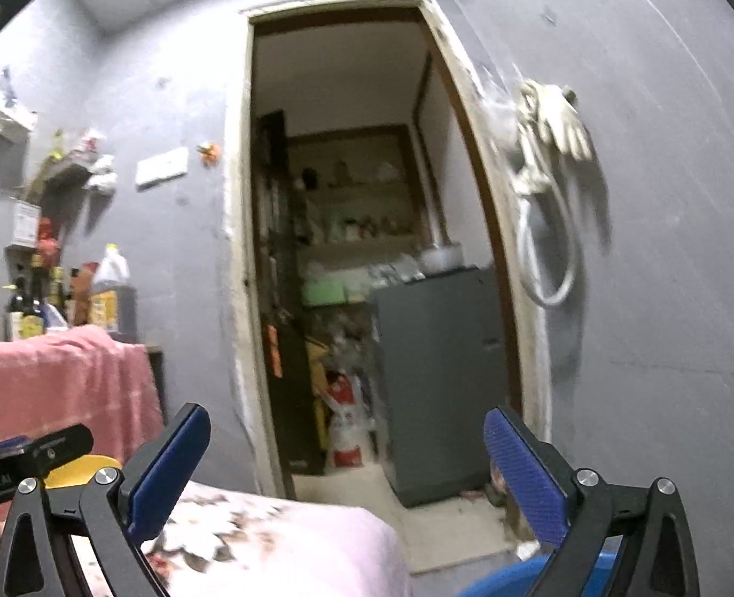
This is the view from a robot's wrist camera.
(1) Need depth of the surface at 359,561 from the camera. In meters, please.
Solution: 0.232 meters
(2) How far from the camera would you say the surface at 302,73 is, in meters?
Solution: 1.477 meters
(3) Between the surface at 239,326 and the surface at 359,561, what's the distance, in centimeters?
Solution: 60.5 centimeters
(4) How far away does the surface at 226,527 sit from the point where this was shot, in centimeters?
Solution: 26.2 centimeters
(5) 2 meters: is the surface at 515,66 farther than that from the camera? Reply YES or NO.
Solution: NO
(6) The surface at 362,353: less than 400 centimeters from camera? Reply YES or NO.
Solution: YES
